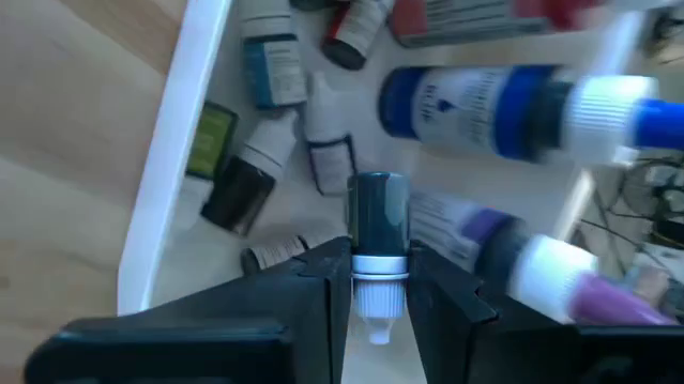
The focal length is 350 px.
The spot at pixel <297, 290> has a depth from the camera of 7 cm.
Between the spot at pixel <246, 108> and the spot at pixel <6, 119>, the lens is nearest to the spot at pixel <6, 119>.
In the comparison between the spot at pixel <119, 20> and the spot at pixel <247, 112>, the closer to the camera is the spot at pixel <119, 20>.
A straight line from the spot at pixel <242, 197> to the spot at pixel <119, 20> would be 6 cm long.
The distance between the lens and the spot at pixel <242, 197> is 12 cm.
